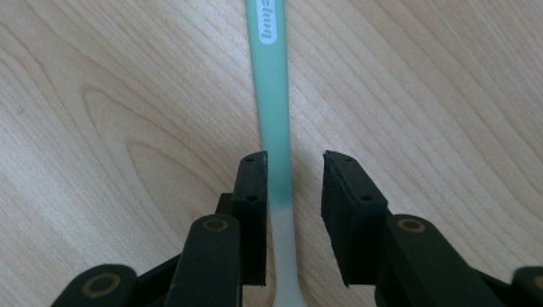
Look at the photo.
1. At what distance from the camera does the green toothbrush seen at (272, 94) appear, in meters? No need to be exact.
The depth is 0.12 meters.
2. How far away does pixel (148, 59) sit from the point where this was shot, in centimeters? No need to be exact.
The camera is 12 centimeters from pixel (148, 59).
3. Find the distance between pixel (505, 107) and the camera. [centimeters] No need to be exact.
Its depth is about 13 centimeters.
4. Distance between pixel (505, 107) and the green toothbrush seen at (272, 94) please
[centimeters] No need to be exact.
Approximately 10 centimeters.
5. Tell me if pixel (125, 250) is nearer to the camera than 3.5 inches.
No.
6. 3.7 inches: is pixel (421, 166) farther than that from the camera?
Yes.
